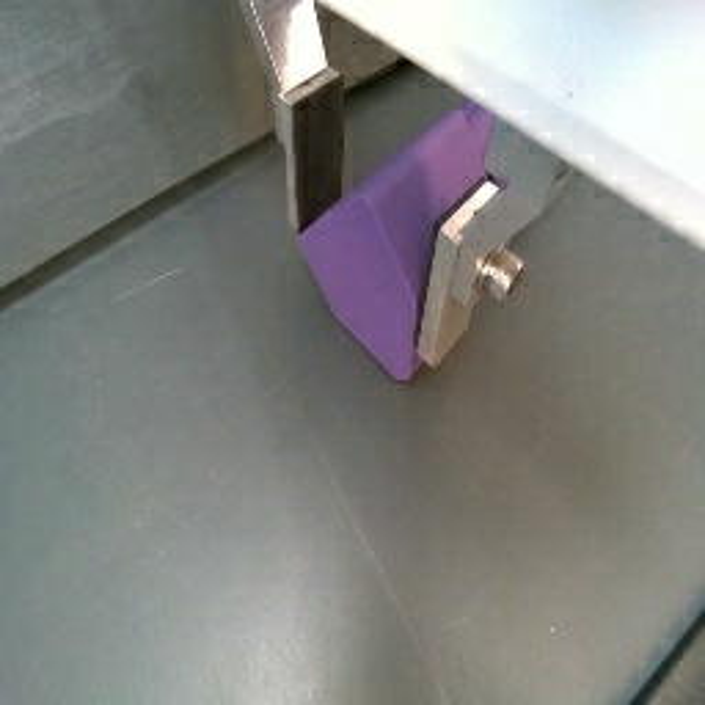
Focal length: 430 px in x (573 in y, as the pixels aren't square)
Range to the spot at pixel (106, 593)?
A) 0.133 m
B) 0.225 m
A
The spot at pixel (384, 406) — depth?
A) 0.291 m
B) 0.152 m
B
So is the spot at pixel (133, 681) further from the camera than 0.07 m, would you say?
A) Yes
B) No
A
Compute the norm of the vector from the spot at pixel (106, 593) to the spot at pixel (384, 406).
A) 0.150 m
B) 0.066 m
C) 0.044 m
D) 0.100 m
D
